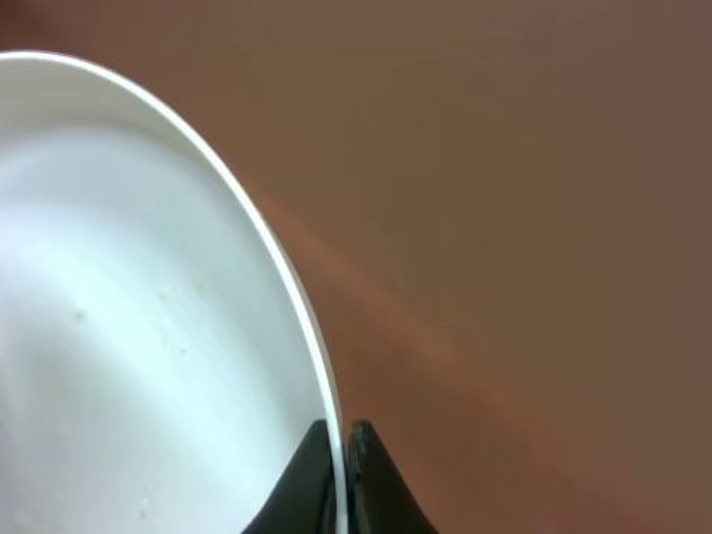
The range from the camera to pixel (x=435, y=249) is 17.5 in.
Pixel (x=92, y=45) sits 20.6 in from the camera.
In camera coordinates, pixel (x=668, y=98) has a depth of 12.3 in.
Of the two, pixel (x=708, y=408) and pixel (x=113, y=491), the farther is pixel (x=708, y=408).
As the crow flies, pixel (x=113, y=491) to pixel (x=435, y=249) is 13.8 in.
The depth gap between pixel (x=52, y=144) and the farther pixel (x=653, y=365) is 10.8 in.
